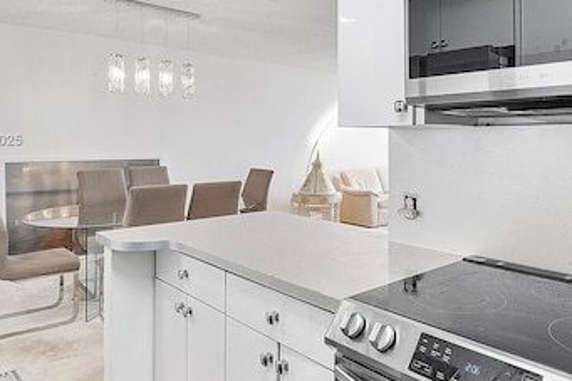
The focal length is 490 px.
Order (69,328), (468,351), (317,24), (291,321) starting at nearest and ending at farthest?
(468,351) < (291,321) < (69,328) < (317,24)

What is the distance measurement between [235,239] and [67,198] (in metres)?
4.18

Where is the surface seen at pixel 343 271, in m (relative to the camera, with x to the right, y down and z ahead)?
(0.19, 0.25, 1.59)

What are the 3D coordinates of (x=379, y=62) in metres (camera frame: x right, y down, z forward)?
(0.32, -0.43, 1.60)

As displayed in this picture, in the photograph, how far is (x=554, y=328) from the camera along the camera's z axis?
1.06 meters

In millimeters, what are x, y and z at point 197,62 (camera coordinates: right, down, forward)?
(-1150, -1703, 6565)

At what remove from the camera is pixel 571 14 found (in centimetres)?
103

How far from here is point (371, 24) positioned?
1.61 metres

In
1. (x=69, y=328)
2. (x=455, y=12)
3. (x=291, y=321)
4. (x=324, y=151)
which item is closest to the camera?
(x=455, y=12)

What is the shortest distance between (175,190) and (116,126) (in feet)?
8.38

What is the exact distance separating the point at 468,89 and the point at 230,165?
5960 millimetres

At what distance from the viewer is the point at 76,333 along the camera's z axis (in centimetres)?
365

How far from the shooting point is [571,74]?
1.03 meters

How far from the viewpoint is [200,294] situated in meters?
1.98

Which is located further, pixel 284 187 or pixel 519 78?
pixel 284 187

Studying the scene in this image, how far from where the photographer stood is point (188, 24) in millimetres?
5032

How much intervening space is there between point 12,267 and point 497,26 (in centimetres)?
360

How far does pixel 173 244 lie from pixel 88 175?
9.60 ft

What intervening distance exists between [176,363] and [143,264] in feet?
1.45

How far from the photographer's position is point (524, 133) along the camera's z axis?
1.53 meters

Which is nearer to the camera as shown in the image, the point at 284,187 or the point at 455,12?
the point at 455,12

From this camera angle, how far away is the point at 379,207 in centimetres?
716

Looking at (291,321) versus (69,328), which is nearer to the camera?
(291,321)
